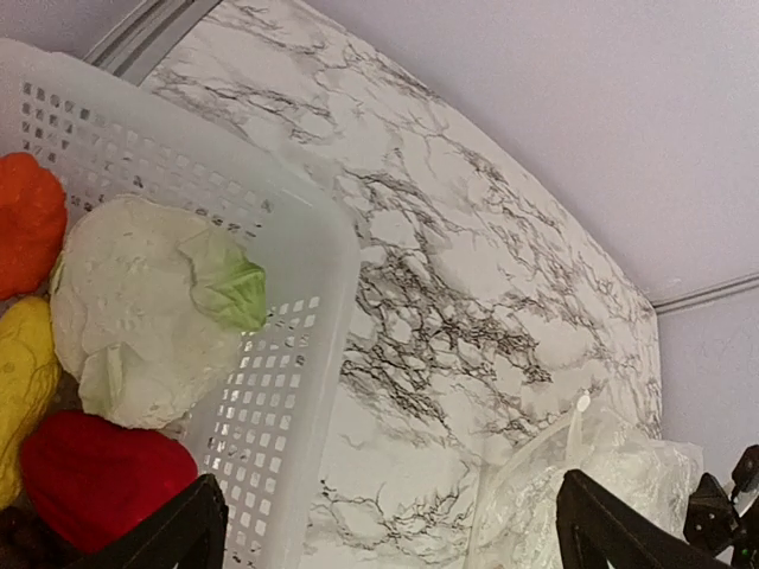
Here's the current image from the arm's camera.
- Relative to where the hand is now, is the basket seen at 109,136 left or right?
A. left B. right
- A
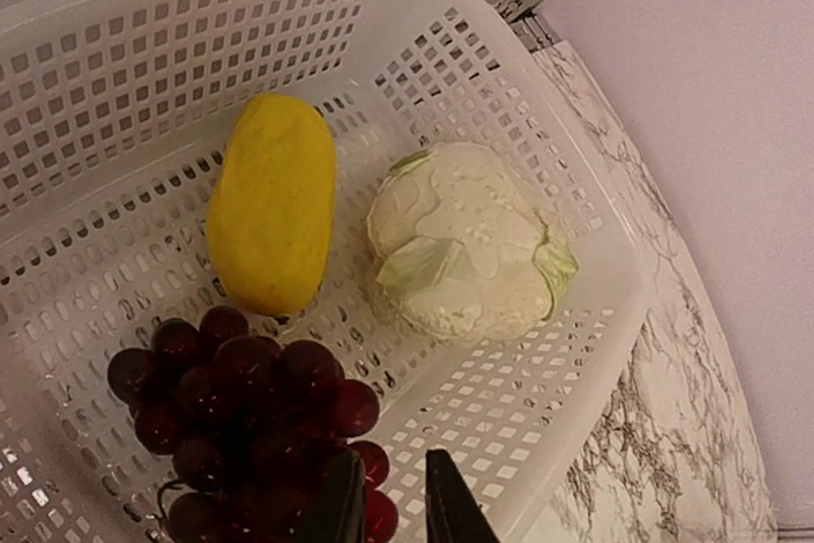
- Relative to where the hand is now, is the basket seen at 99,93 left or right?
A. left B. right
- A
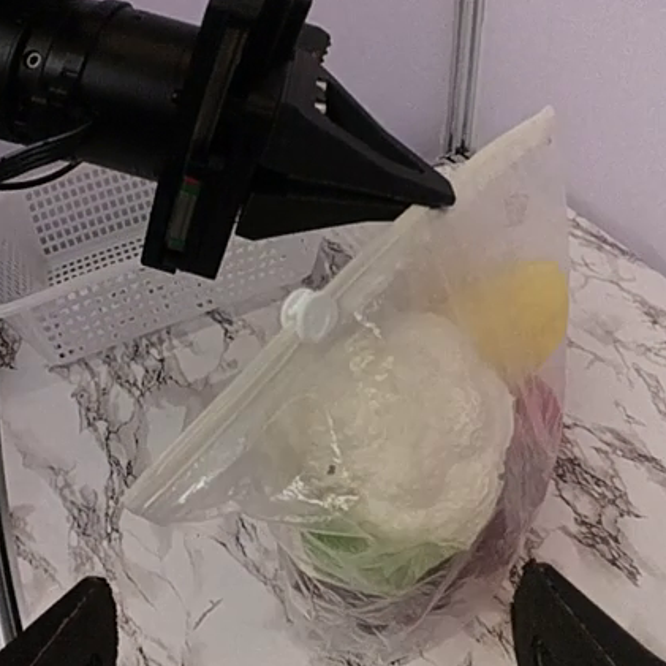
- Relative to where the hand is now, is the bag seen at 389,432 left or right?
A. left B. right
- B
